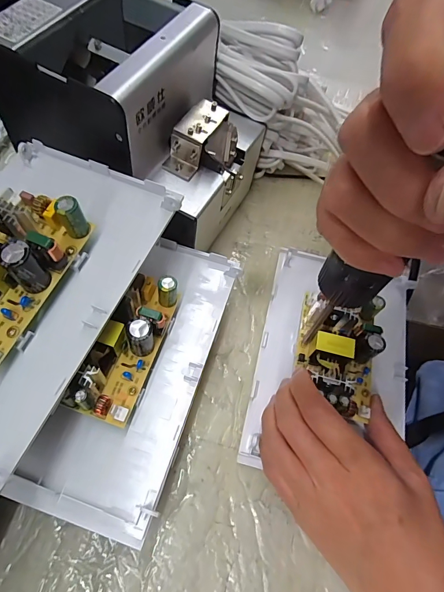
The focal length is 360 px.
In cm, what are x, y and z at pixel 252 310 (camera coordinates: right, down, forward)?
(2.6, 1.5, 32.0)

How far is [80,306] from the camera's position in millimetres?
196

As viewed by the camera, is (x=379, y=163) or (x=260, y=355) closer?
(x=379, y=163)

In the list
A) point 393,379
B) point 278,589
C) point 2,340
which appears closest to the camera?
point 2,340

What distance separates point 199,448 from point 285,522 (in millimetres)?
76

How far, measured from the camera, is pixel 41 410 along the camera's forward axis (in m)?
0.171

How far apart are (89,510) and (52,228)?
6.45 inches

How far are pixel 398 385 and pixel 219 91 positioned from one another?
0.294 metres

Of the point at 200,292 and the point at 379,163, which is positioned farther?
the point at 200,292

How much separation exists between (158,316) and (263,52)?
244 mm

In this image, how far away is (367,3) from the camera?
587 millimetres

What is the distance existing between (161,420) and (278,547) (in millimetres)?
118

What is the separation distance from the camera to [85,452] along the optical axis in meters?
0.204

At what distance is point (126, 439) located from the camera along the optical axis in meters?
0.212

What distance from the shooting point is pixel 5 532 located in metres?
0.214

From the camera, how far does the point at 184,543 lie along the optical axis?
0.224 metres

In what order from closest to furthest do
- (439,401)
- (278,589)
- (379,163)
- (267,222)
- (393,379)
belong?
1. (379,163)
2. (278,589)
3. (393,379)
4. (267,222)
5. (439,401)

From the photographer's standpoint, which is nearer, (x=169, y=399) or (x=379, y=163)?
(x=379, y=163)

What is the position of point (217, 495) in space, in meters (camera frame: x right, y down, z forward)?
(-0.004, 0.141, 0.242)

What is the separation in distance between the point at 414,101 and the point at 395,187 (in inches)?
1.08

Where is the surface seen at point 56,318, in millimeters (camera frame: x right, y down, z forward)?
(-92, 13, 192)

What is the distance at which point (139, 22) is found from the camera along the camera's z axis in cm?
29.8

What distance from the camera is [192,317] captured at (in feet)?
0.863
